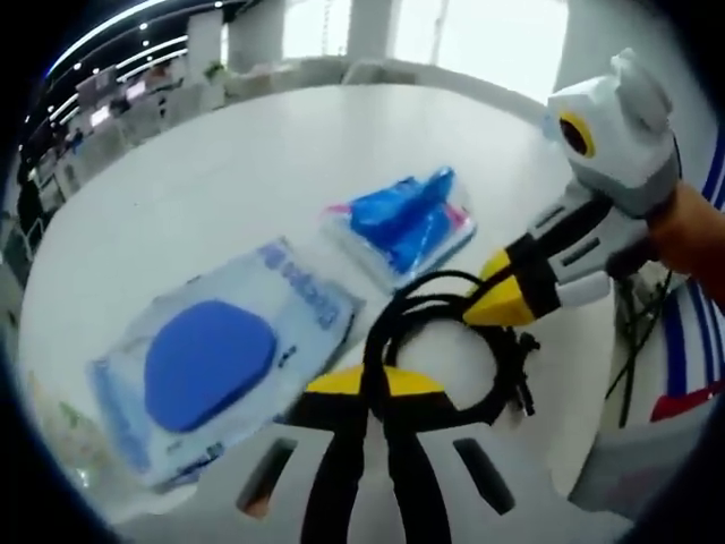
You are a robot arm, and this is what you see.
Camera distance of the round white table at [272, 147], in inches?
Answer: Approximately 13.5 in
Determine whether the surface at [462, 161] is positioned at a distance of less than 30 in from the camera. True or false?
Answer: True
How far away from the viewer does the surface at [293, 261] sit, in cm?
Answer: Approximately 16.7 cm
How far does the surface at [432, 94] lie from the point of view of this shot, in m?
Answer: Approximately 0.998 m
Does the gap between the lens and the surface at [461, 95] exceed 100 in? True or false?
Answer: False
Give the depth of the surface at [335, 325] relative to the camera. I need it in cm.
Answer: Approximately 14.2 cm
